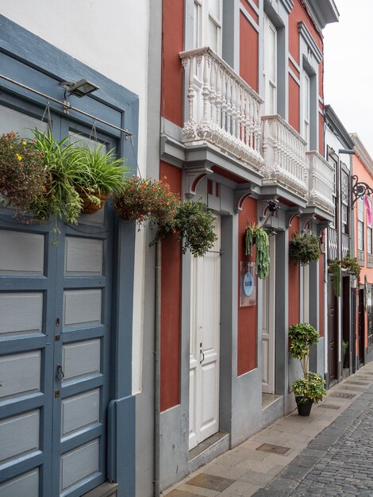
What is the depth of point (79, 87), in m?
4.20
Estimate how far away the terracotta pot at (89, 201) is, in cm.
424.6
